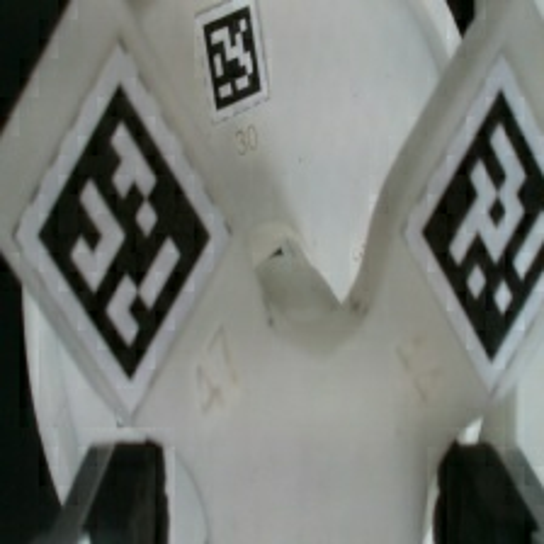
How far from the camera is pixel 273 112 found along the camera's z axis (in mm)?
167

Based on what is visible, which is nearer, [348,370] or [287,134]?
[348,370]

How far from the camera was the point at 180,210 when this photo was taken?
62 mm

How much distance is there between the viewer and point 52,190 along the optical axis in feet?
0.198

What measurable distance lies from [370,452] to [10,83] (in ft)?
0.563

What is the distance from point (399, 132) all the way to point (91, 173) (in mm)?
142

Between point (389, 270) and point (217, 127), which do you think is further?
point (217, 127)

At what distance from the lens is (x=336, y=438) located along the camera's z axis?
0.067 meters

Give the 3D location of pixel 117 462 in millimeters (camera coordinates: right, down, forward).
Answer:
(-30, 21, 73)

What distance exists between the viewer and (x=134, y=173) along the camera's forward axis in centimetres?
6.1

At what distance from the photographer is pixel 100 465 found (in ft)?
0.238

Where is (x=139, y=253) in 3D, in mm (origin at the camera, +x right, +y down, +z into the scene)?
(-22, -1, 62)

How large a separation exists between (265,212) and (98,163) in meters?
0.113

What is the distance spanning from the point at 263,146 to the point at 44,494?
13.8cm

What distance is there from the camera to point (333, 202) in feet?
0.566

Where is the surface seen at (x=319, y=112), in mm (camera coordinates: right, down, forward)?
(19, -38, 168)

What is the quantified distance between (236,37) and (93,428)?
0.116m

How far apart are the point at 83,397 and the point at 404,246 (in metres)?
0.155

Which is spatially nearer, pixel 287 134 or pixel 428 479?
pixel 428 479

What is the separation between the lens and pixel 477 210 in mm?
65

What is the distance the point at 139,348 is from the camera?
0.203 ft
